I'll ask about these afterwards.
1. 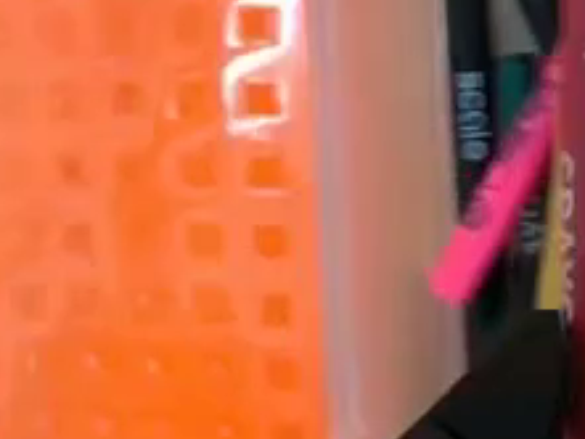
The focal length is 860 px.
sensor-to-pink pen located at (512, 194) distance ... 149 millimetres
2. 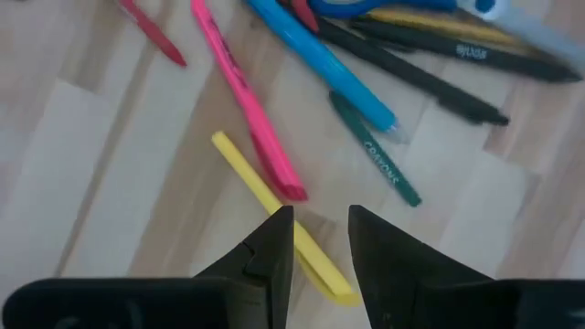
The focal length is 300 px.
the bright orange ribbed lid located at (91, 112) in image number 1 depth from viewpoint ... 229 millimetres
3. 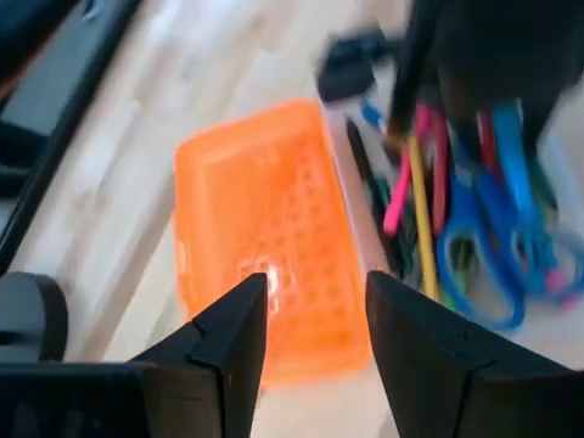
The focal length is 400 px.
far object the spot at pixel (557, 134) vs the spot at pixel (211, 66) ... the spot at pixel (211, 66)
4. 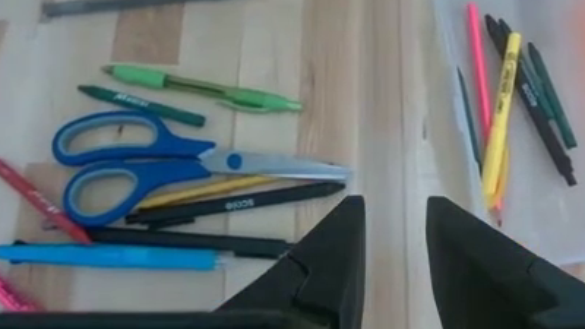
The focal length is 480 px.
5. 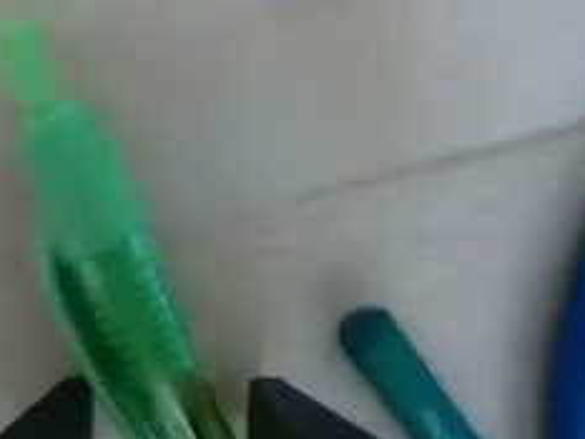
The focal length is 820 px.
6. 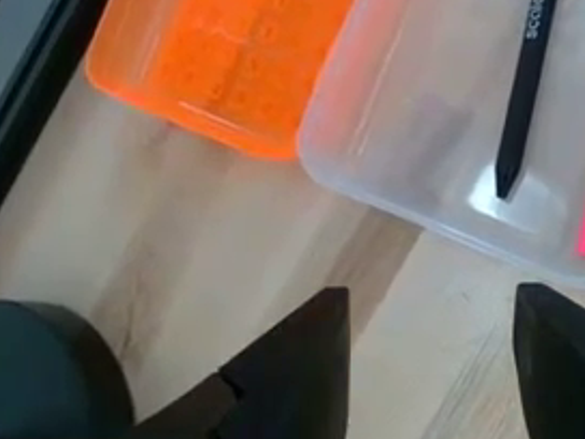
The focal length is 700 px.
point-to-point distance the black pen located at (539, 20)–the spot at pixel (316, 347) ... 223 millimetres
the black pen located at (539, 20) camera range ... 262 millimetres
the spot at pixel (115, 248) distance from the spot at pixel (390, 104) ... 163 millimetres
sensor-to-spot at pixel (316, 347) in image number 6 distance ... 82 millimetres
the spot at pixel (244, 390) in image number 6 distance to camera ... 72 millimetres
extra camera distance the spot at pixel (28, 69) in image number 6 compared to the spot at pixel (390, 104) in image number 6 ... 102 millimetres
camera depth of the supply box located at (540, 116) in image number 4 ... 334 millimetres
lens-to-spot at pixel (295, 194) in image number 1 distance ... 202 millimetres
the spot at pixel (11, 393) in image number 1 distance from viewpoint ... 258 millimetres
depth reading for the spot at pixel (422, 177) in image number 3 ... 279 millimetres
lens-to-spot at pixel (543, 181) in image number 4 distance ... 334 millimetres
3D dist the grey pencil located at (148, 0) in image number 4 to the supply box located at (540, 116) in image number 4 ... 303 millimetres
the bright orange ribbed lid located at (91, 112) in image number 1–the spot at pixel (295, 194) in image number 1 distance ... 59 millimetres
